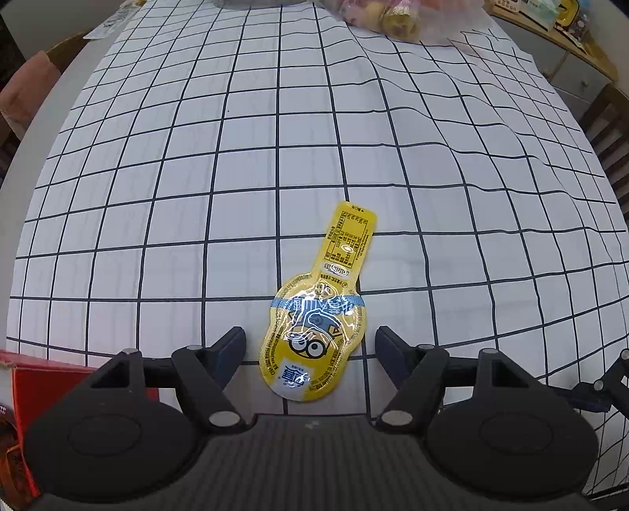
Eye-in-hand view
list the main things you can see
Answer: yellow packet, checkered tablecloth, table, black gripper, chairs, plastic bag, red box, wooden-topped cabinet
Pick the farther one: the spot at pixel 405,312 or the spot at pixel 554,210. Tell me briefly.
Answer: My answer is the spot at pixel 554,210.
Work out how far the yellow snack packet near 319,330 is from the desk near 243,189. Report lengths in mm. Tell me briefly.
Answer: It's about 107 millimeters.
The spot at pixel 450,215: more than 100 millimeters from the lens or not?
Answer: yes
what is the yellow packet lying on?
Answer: the white tablecloth with black grid lines
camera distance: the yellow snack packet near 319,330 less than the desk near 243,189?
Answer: yes
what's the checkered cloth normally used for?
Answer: covering a table
